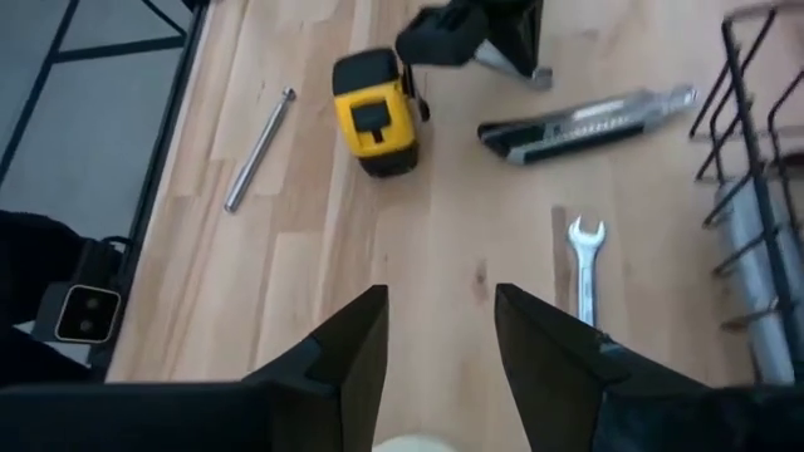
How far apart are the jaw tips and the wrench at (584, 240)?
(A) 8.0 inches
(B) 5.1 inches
A
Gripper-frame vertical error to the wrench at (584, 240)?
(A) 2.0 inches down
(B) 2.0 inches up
A
